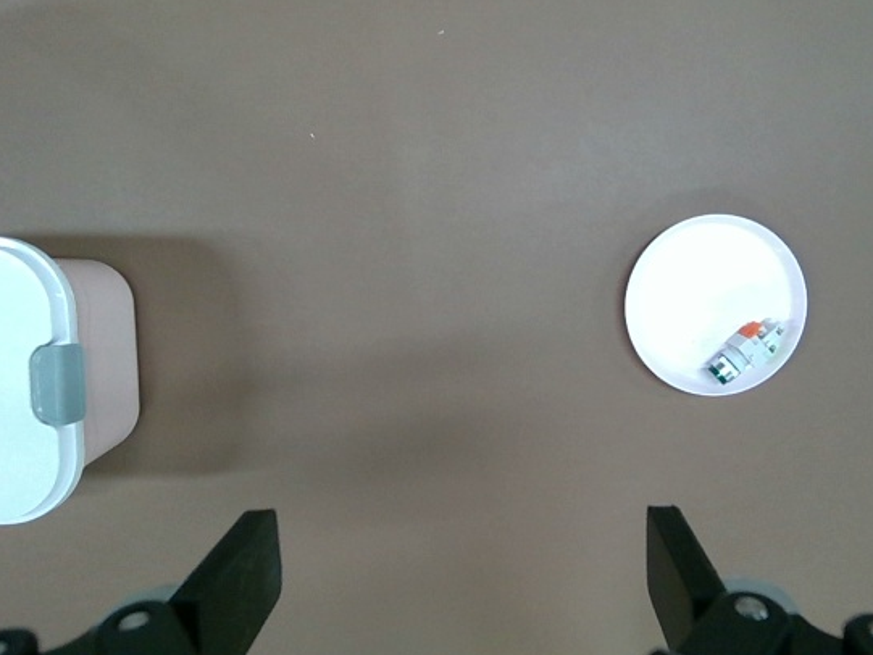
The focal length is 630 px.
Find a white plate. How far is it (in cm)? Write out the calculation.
Pixel: (717, 273)
Opposite edges: (625, 305), (806, 305)
Span in the image = 806 - 625 = 181 px
Actual span ≈ 18.4 cm
Distance from the camera = focal length * actual span / span in the image = 630 * 18.4 / 181 = 64.0 cm
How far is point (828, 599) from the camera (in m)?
0.67
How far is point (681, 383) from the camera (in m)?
0.64
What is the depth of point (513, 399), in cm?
65.6
